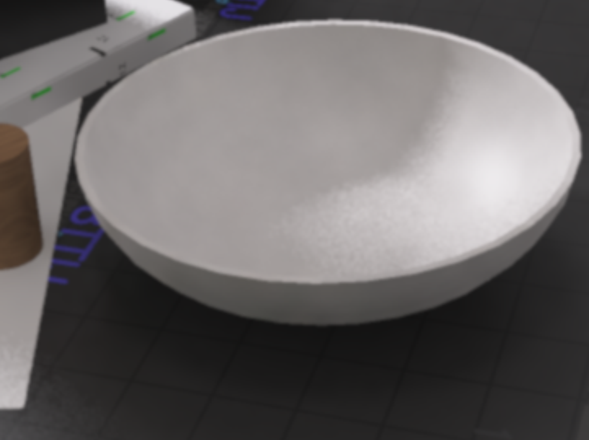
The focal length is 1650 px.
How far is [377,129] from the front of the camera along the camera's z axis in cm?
66.2

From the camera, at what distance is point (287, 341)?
1.877ft

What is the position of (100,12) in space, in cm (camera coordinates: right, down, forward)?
(-8.7, -9.3, 73.8)

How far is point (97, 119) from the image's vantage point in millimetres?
612

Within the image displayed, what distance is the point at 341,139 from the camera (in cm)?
66.3

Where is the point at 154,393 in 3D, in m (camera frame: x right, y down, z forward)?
(-0.047, 0.058, 0.551)

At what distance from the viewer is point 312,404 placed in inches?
21.41

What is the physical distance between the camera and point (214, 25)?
2.533ft

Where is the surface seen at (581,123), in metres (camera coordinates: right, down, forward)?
(0.118, -0.040, 0.687)

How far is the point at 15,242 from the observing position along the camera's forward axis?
0.607 m

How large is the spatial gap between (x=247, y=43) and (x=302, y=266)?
0.110 meters

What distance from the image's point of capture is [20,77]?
0.705 meters

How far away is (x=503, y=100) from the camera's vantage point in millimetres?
638
